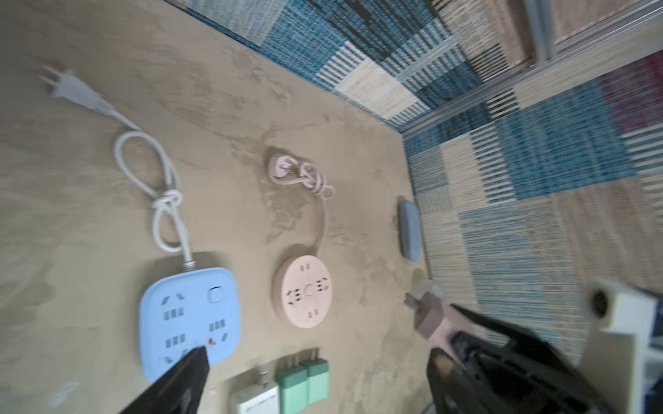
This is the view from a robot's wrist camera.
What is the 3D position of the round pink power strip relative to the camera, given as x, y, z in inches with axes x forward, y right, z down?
(14.1, -1.0, 4.6)

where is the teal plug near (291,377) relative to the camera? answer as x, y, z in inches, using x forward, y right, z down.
(12.4, -1.4, 8.9)

